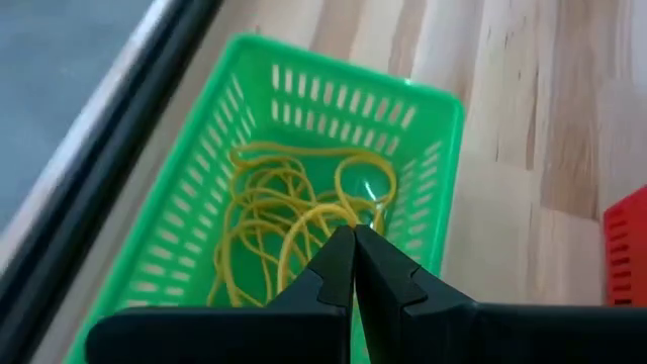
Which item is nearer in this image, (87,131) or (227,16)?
(87,131)

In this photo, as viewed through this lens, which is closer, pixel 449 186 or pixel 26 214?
pixel 449 186

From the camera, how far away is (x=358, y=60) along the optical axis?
0.23 meters

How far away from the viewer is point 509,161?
0.21 meters

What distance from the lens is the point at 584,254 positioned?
0.19 metres

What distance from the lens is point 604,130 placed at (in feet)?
0.73

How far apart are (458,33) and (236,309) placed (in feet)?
0.86

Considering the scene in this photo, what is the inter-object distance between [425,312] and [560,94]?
0.25 meters

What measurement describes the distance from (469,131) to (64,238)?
234 millimetres

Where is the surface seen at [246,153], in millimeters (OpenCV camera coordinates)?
(-45, -18, 184)

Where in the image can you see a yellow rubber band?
(326, 214)

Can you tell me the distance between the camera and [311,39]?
22.7 cm

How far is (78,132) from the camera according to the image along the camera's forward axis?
7.32 inches

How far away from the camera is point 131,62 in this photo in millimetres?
192

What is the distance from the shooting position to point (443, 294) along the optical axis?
62 mm

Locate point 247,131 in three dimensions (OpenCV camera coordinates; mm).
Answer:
(-44, -30, 184)

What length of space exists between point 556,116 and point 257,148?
7.98 inches

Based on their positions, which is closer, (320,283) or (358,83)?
(320,283)
